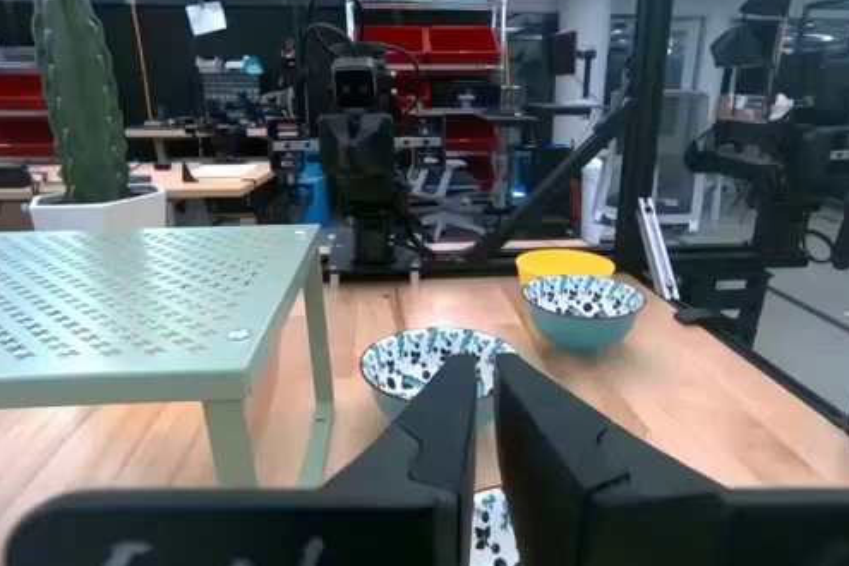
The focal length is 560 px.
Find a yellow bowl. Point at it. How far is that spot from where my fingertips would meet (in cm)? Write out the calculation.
Where the fingertips would meet: pixel (488, 383), depth ≈ 11.0 cm
Yellow bowl: pixel (563, 261), depth ≈ 68.0 cm
Ahead = object depth - fingertip depth = 68.0 - 11.0 = 57.0 cm
Right of the fingertips ≈ 14.4 cm
Down from the fingertips ≈ -5.0 cm
Total distance = sqrt(ahead^2 + right^2 + down^2) = sqrt(57.0^2 + 14.4^2 + (-5.0)^2) = 59.0 cm
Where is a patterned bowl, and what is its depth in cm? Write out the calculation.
Position in the image: (590, 323)
Opposite edges: (530, 315), (635, 315)
Span in pixels = 635 - 530 = 105 px
Real span ≈ 9.4 cm
Distance = focal length * real span / span in pixels = 560 * 9.4 / 105 = 50.1 cm
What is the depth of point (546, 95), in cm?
359.2
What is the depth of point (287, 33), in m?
4.560
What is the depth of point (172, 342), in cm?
22.1
